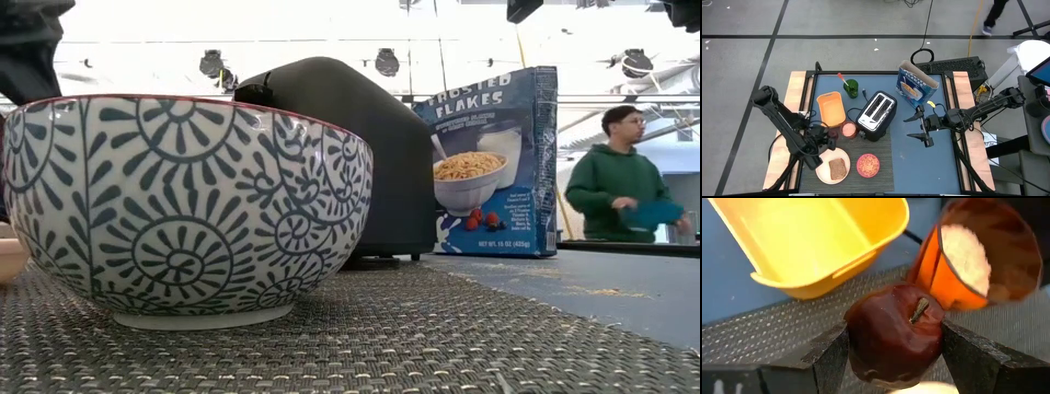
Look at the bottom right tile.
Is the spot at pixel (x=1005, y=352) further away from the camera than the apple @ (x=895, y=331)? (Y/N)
N
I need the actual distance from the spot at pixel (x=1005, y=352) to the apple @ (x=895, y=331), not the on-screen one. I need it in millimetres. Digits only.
45
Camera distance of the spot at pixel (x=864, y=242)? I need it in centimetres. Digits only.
23.8
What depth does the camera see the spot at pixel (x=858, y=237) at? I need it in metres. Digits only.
0.239
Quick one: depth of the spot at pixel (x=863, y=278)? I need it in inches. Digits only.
8.9
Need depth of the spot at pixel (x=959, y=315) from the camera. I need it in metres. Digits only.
0.254
